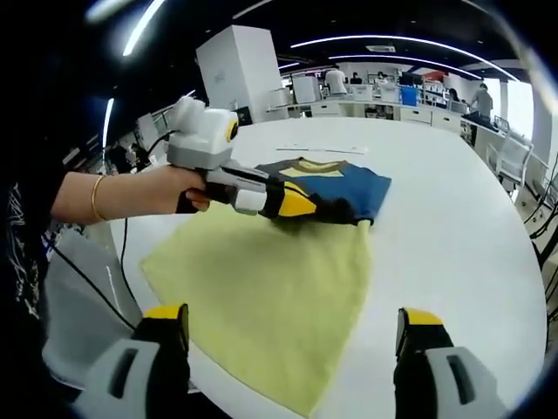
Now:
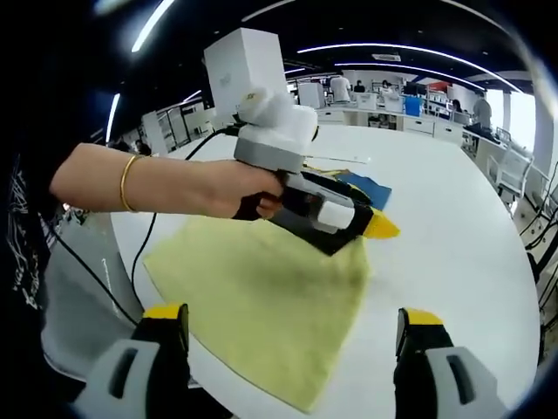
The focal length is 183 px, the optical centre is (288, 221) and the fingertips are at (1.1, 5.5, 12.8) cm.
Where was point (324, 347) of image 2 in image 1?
[325, 348]
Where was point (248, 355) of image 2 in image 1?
[245, 358]
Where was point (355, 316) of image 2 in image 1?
[356, 315]
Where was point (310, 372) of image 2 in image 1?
[310, 374]
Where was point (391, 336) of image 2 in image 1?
[392, 335]
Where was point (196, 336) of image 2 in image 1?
[194, 340]
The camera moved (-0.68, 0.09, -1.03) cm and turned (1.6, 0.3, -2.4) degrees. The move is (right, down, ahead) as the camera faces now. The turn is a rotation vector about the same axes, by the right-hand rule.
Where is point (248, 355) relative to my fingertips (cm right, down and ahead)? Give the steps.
In image 1: (245, 358)
Lens distortion: too large to triangulate
Depth by eye: about 14.5 cm
Right of the camera: about -4.1 cm
Down from the camera: about 13.4 cm
Offset = (right, down, depth) - fingertips = (-4.1, 13.4, 14.5) - (1.1, 5.5, 12.8) = (-5.2, 7.9, 1.7) cm
Between the fingers? no
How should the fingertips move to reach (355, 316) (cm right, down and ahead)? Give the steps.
In image 1: (356, 315)
Lens distortion: too large to triangulate
Depth by eye: about 16.4 cm
Right of the camera: about 6.9 cm
Down from the camera: about 9.8 cm
Offset = (right, down, depth) - fingertips = (6.9, 9.8, 16.4) - (1.1, 5.5, 12.8) = (5.8, 4.3, 3.6) cm
Between the fingers? no
